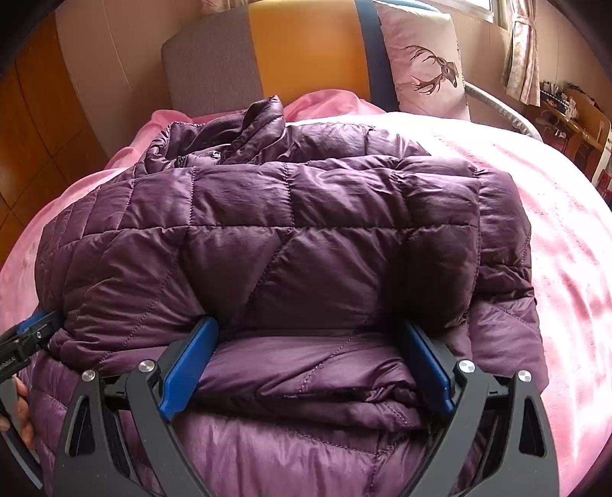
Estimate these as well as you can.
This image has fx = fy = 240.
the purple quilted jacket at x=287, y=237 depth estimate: 4 inches
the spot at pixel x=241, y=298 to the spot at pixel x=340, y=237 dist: 2 inches
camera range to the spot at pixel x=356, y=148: 6 inches
